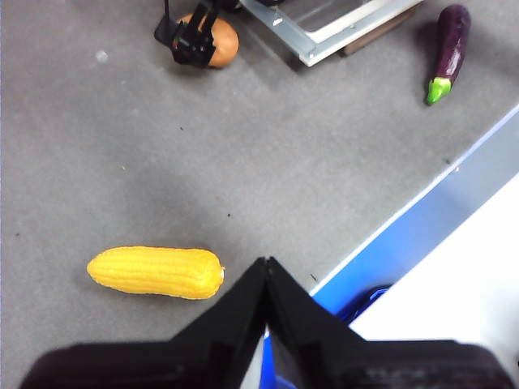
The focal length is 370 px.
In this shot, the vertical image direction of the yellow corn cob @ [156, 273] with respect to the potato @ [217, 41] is down.
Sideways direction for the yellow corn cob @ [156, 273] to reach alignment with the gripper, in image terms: right.
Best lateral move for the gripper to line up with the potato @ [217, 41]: left.
